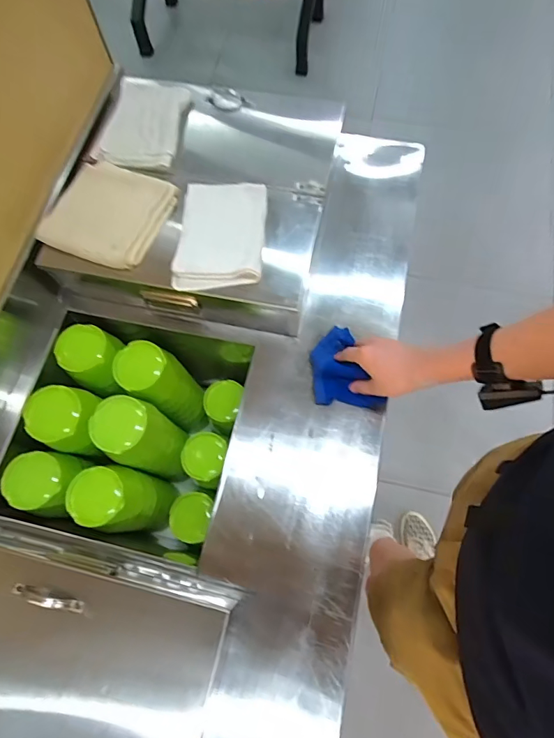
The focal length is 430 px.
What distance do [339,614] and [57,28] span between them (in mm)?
1104

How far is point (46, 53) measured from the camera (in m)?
0.820

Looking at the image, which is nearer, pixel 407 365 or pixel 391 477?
pixel 407 365

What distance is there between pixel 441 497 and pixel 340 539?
2.989 feet

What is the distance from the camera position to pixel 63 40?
0.812 meters

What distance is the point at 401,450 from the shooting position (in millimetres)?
1386

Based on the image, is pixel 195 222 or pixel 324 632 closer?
pixel 324 632

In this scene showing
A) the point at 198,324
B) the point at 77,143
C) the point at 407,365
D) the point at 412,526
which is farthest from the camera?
the point at 412,526

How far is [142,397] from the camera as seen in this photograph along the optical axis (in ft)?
2.464

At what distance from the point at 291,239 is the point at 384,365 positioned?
1.129 feet

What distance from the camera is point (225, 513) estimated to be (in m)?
0.654

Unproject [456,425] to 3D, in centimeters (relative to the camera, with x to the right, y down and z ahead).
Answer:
(54.8, 17.1, 131.3)

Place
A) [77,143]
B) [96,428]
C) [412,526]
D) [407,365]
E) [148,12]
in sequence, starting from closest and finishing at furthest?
[407,365]
[96,428]
[77,143]
[412,526]
[148,12]

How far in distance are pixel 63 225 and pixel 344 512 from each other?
0.628 meters

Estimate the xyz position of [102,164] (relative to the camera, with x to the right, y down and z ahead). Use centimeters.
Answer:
(-30.6, -35.9, 75.6)

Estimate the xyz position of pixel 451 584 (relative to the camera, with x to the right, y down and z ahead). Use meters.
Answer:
(0.211, 0.261, 0.521)

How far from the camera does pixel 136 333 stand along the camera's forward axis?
845mm

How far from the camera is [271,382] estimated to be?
738mm

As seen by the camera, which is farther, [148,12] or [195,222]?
[148,12]

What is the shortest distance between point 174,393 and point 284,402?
9.02 inches

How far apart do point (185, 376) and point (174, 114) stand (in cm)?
49.3

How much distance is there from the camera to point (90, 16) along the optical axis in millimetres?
794

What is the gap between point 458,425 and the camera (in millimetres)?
1313
